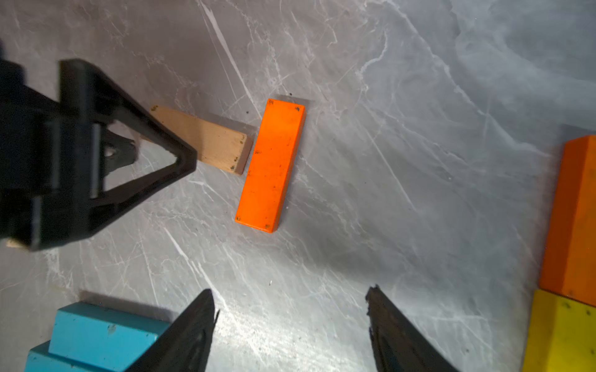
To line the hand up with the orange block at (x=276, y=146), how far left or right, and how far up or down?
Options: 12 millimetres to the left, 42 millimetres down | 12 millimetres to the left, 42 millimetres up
12 millimetres to the left, 42 millimetres up
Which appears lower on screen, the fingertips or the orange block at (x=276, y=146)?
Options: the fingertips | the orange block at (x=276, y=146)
the fingertips
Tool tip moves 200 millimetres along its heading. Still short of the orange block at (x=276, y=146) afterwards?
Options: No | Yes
No
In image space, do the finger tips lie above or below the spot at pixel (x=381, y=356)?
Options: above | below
above
